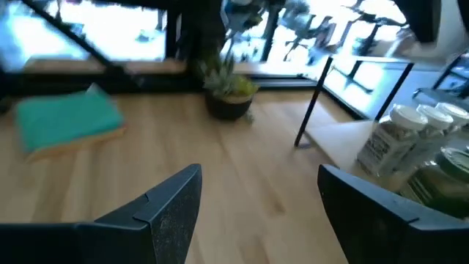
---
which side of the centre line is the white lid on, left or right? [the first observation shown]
right
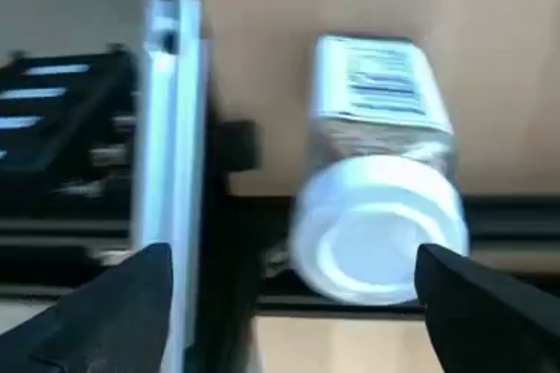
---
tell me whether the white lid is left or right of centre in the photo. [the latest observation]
right
